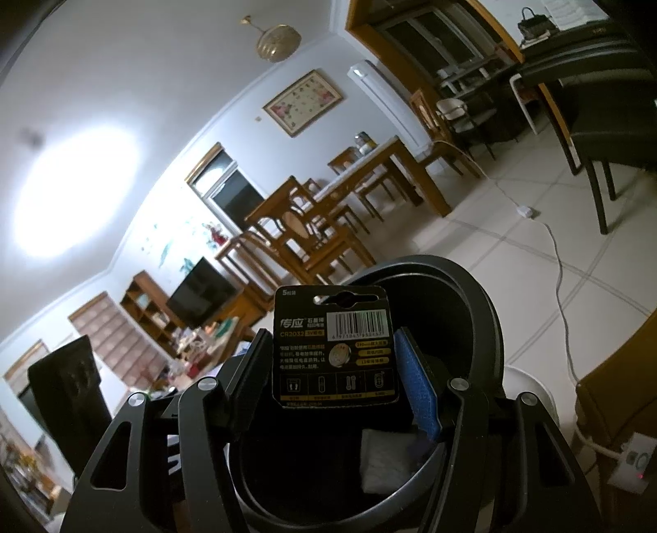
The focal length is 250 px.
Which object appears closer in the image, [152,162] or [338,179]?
[338,179]

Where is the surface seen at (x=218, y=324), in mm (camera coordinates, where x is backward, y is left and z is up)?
(-2464, 1160, -532)

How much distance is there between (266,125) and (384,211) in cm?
216.5

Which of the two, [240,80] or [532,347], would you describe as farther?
[240,80]

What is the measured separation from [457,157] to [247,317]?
133.56 inches

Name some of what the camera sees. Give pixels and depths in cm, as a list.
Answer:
- flat black battery card (335, 349): 11.6 cm

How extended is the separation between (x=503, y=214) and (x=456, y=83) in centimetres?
275.8

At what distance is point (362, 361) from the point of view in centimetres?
11.4

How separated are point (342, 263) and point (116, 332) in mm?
3988

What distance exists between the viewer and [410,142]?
3153mm

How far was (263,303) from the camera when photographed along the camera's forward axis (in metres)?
3.60

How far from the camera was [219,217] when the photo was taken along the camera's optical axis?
3.67 metres

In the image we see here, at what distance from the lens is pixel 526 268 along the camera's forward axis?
38.31 inches

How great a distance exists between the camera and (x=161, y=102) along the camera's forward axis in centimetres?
210.4

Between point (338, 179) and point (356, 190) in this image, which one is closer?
point (338, 179)

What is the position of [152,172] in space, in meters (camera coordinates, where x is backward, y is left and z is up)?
(-3.038, 2.767, 1.587)

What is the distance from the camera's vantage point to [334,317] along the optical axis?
0.12 meters

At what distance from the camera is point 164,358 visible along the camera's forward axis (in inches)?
146.47
